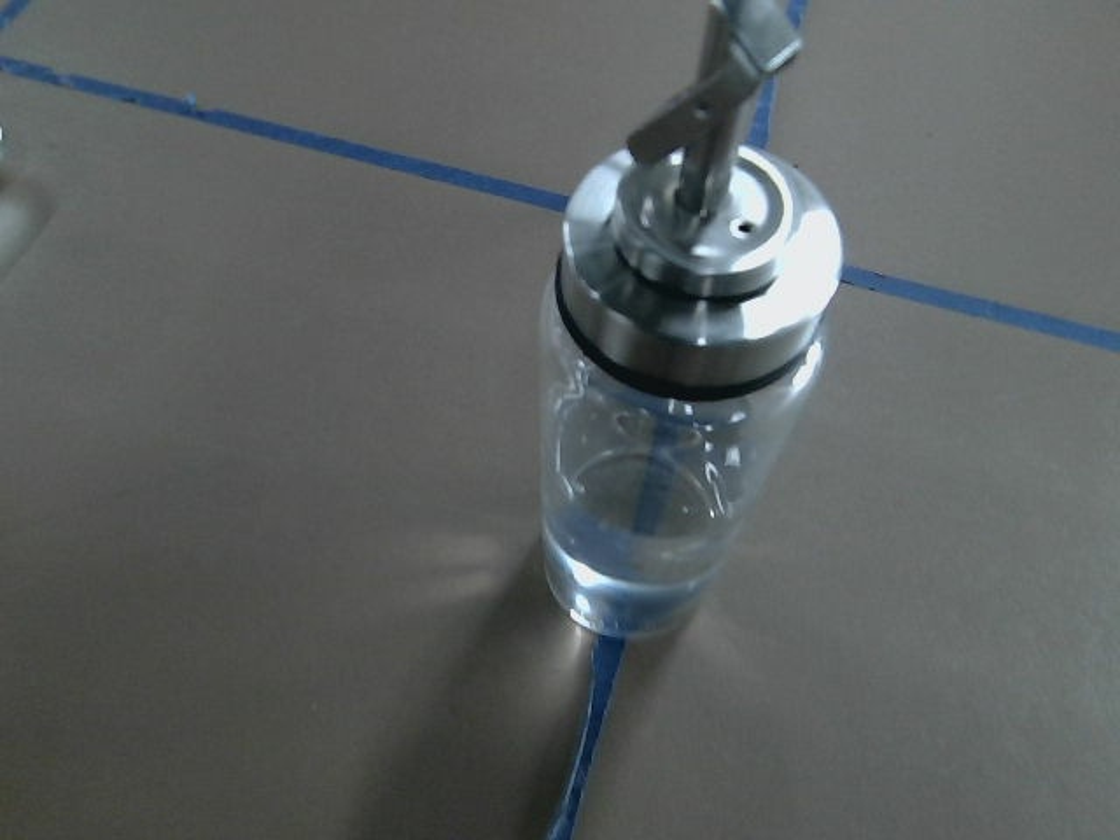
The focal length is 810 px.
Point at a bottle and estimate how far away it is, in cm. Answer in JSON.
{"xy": [690, 289], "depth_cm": 13.9}
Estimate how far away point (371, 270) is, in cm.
34.8
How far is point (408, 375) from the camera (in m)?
0.323
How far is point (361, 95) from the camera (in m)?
0.400
